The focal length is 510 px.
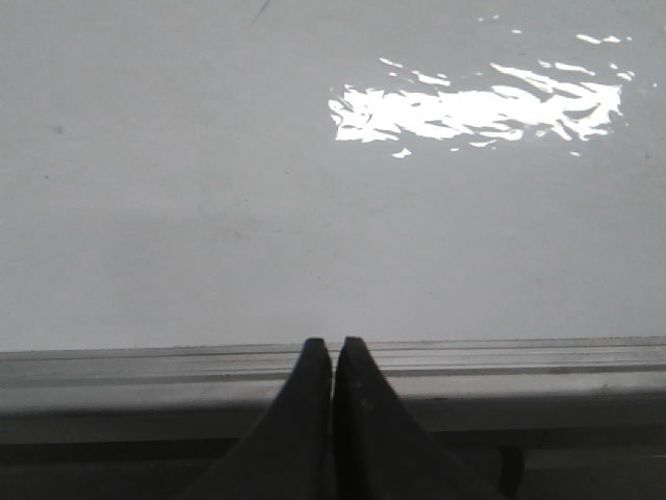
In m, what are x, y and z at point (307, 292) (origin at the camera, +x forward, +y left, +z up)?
(0.183, 0.009, -0.022)

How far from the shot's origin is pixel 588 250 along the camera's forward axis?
0.188 m

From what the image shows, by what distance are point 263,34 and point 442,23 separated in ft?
0.231

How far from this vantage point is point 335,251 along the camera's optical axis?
0.186 m

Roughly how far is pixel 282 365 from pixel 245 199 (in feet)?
0.200

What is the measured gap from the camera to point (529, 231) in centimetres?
18.9

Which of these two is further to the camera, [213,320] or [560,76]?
[560,76]

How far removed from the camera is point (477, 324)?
18.2 centimetres

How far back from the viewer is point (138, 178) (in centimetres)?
19.0

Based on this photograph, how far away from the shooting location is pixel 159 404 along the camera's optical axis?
0.172 meters

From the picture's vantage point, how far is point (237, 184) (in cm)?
19.0

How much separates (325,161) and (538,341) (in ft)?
0.325

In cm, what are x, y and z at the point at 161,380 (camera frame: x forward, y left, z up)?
(16.8, 5.6, -4.9)

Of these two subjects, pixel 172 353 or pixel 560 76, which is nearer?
pixel 172 353

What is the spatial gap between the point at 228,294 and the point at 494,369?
0.095m

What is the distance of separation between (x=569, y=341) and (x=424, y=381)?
5.4 centimetres

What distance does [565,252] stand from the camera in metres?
0.188

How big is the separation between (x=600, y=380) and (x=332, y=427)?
12.1 cm

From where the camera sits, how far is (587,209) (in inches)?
7.52

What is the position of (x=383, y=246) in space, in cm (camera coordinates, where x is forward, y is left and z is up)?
(18.7, -1.8, -0.6)
